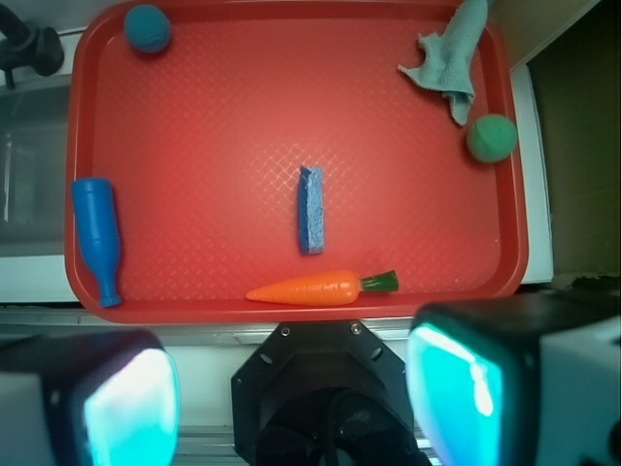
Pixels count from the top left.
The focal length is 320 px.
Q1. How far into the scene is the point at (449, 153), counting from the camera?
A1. 11.5 in.

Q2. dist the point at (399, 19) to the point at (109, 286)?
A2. 14.3 in.

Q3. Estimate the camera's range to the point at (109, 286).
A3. 10.2 in.

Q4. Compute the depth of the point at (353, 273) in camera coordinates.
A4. 10.6 in.

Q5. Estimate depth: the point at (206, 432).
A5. 10.7 in.

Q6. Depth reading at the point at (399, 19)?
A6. 11.8 in.

